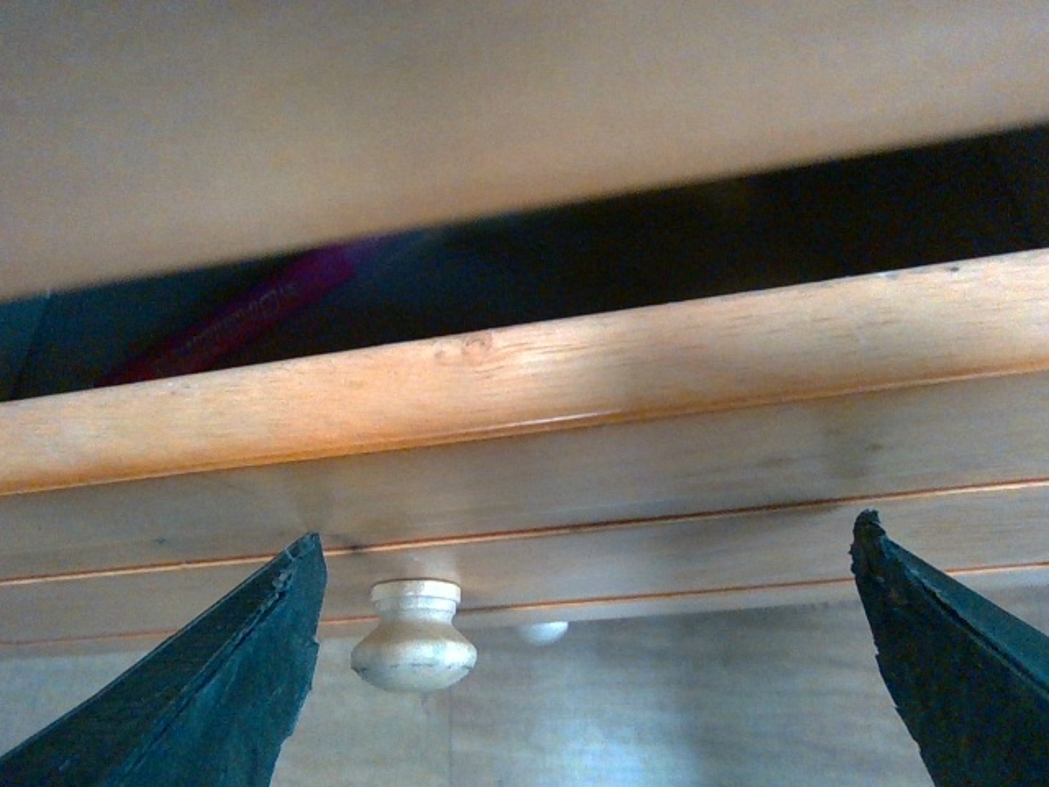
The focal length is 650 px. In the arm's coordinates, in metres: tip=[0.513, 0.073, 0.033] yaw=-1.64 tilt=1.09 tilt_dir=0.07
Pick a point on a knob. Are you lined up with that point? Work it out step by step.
Knob: pixel (413, 630)
Spot straight below the gripper: (576, 547)
Gap right in the image ≈ -0.030 m
Gap up in the image ≈ -0.009 m
Image right, in the arm's axes = (cos(yaw), sin(yaw)) = (cos(-1.64), sin(-1.64)) = (-0.069, -0.998)
Image up, in the arm's axes = (-sin(yaw), cos(yaw)) = (0.998, -0.069)
Move = gap right × image right + gap up × image up = -0.030 × (-0.069, -0.998) + (-0.009) × (0.998, -0.069) = (-0.007, 0.031) m
Goal = tip + move = (0.513, 0.073) + (-0.007, 0.031) = (0.506, 0.104) m
Distance to move = √((-0.007)² + 0.031²) = 0.032 m
Lined up (within 0.02 m)? 0.032 ≥ 0.02, so no
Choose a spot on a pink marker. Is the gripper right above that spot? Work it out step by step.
Pink marker: pixel (248, 320)
Spot straight below the gripper: (576, 547)
Gap right in the image ≈ -0.119 m
Gap up in the image ≈ 0.104 m
Image right, in the arm's axes = (cos(yaw), sin(yaw)) = (cos(-1.64), sin(-1.64)) = (-0.069, -0.998)
Image up, in the arm's axes = (-sin(yaw), cos(yaw)) = (0.998, -0.069)
Move = gap right × image right + gap up × image up = -0.119 × (-0.069, -0.998) + 0.104 × (0.998, -0.069) = (0.112, 0.112) m
Goal = tip + move = (0.513, 0.073) + (0.112, 0.112) = (0.625, 0.185) m
Distance to move = √(0.112² + 0.112²) = 0.158 m
Lined up (within 0.02 m)? 0.158 ≥ 0.02, so no
